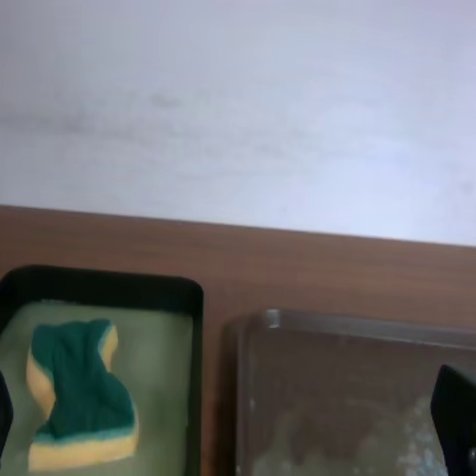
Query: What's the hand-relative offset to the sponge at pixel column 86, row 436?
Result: left by 8.8 cm, down by 16.3 cm, forward by 12.0 cm
